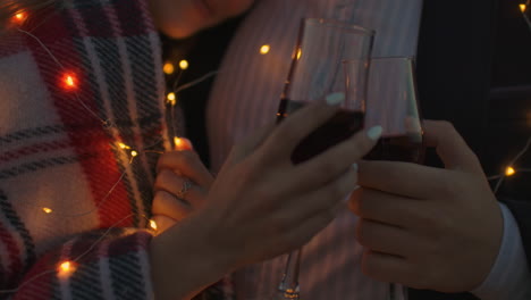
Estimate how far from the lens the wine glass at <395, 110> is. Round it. Roughly 23 in
